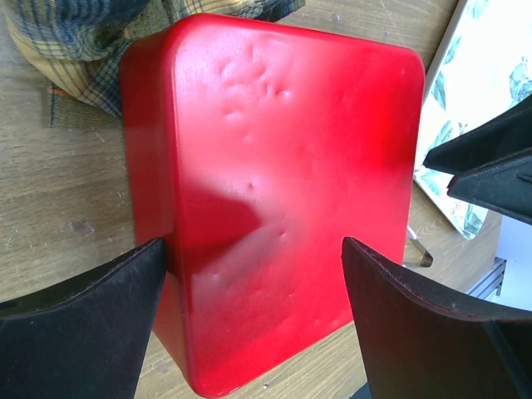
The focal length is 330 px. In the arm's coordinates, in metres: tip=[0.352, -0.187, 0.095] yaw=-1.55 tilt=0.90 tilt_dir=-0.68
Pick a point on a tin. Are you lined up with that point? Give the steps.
Tin: at (275, 191)
Where the gripper would land if lowered vertically: (249, 242)
Error right in the picture ≈ 0.014 m
Error up in the picture ≈ 0.022 m
Picture right, in the arm's axes = (cos(yaw), sin(yaw)) = (cos(-1.55), sin(-1.55)) = (0.021, -1.000)
Picture up, in the arm's axes = (-sin(yaw), cos(yaw)) = (1.000, 0.021)
Move = error right · picture right + error up · picture up = 0.014 · (0.021, -1.000) + 0.022 · (1.000, 0.021) = (0.022, -0.014) m
Target = tip + move = (0.352, -0.187) + (0.022, -0.014) = (0.374, -0.201) m
Length of the move = √(0.022² + (-0.014)²) = 0.026 m
Lined up (within 0.02 m)? 0.026 ≥ 0.02, so no
